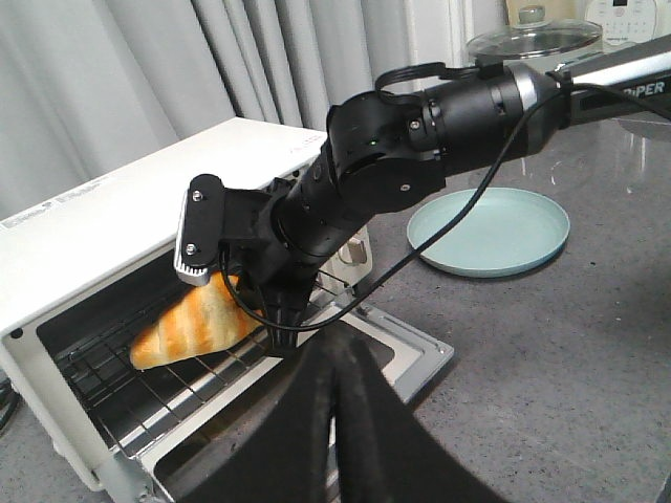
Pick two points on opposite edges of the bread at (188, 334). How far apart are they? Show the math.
Real span: about 4.8 cm
Edge pixels: (169, 309), (202, 353)
Span in the image = sqrt((202 - 169)^2 + (353 - 309)^2) = 55 px
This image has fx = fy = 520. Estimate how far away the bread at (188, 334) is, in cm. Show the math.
Distance = focal length * real span / span in the image = 520 * 4.8 / 55 = 45.4 cm
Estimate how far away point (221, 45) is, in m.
0.732
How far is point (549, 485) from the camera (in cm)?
39.1
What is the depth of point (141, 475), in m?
0.416
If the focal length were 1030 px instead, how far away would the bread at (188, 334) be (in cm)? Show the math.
Distance = focal length * real span / span in the image = 1030 * 4.8 / 55 = 89.9 cm
